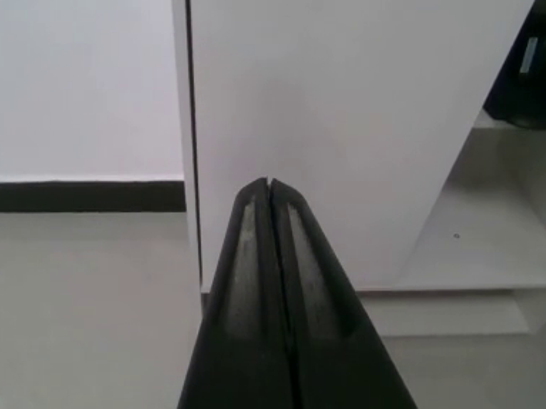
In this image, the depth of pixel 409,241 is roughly 18.0 in.
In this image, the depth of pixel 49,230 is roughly 25.9 in.
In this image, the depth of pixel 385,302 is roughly 24.9 in.
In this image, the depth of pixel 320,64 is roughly 12.2 in.
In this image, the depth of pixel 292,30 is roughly 11.4 in.
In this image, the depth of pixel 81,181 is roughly 25.5 in.
